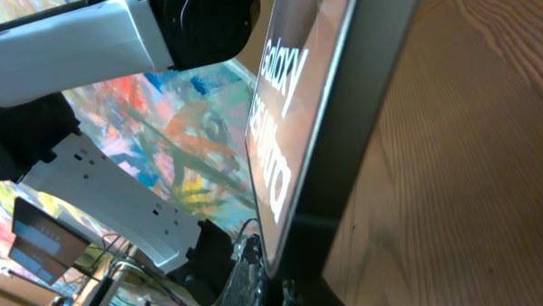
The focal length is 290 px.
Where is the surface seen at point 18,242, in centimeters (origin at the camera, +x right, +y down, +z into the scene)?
(-144.2, 50.7, 163.3)

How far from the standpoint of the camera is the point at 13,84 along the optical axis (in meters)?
0.237

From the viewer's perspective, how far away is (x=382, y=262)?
34.4cm

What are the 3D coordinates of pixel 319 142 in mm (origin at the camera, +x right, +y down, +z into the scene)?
(6, -1, 40)

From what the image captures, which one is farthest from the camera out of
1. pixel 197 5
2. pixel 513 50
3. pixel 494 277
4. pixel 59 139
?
pixel 513 50

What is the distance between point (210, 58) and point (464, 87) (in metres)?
0.380

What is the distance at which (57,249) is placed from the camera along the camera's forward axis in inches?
60.05

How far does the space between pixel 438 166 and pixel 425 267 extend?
131mm

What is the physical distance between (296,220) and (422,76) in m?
0.554

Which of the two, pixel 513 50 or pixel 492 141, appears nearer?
pixel 492 141

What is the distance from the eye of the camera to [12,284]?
2.705 meters

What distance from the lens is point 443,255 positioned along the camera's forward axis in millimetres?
297

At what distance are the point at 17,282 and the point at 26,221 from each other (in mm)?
1896

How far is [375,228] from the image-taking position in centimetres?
38.5

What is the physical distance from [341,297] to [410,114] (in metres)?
0.297

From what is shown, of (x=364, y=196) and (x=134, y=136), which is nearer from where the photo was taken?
(x=364, y=196)

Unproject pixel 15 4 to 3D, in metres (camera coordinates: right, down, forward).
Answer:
(-0.767, -0.446, 0.850)

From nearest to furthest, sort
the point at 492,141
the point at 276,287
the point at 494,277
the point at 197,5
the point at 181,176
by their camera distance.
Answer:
1. the point at 276,287
2. the point at 197,5
3. the point at 494,277
4. the point at 492,141
5. the point at 181,176

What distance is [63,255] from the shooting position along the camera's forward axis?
61.27 inches

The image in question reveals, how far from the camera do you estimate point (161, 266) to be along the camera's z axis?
1.164 ft

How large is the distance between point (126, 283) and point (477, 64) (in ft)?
5.062

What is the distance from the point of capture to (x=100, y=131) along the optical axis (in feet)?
3.746

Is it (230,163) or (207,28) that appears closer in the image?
(207,28)
